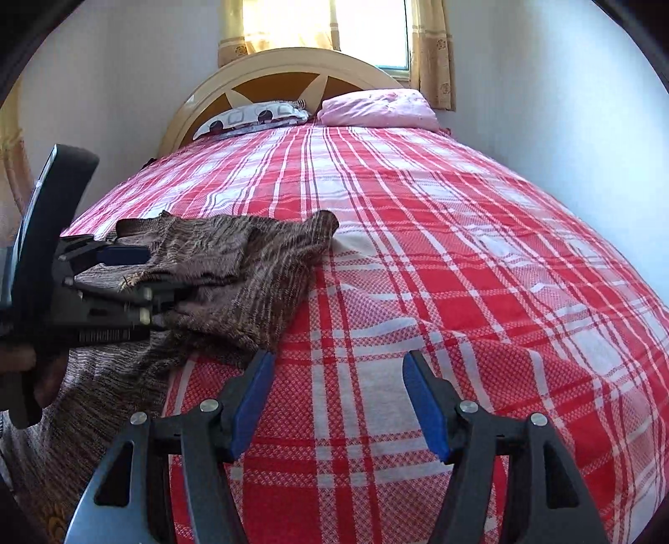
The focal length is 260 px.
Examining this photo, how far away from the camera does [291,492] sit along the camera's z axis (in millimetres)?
83

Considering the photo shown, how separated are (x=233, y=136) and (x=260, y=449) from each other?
4.657 feet

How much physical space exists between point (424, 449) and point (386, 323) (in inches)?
3.00

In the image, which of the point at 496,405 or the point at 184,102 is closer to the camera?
the point at 496,405

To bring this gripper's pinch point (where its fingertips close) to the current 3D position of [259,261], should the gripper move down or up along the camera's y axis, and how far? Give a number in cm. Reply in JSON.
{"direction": "up", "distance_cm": 5.9}

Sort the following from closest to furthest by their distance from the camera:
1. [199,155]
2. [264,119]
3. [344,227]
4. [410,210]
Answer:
[344,227] → [410,210] → [199,155] → [264,119]

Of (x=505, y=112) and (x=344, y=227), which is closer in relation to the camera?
(x=344, y=227)

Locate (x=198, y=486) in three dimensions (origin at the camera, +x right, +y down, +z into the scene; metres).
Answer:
(-0.032, 0.045, 0.040)

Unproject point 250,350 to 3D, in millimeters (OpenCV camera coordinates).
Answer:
(-48, 34, 136)

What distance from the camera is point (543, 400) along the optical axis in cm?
10.1

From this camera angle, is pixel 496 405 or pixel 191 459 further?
pixel 496 405

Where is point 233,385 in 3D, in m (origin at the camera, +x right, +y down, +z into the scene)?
(-0.037, 0.034, 0.083)

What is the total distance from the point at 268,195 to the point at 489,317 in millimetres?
325

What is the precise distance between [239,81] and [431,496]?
1849 mm

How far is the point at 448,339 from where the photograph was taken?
131 millimetres

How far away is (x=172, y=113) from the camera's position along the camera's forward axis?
1209 mm

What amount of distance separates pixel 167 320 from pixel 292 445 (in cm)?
11.9

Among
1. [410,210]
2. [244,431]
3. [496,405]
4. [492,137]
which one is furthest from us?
[492,137]

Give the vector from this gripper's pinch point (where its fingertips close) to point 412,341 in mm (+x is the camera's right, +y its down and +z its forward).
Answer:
(41, -8, 9)

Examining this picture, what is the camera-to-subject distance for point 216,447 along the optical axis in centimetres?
5.7

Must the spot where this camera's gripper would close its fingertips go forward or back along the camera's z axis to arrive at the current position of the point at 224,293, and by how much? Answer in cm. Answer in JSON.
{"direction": "forward", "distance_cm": 4.5}

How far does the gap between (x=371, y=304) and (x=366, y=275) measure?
0.042 meters

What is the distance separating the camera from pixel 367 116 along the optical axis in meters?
0.939

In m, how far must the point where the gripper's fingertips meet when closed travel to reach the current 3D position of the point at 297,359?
0.024

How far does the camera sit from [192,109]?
1198 millimetres

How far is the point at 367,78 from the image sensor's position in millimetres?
1145

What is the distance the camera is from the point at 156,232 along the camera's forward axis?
11.27 inches
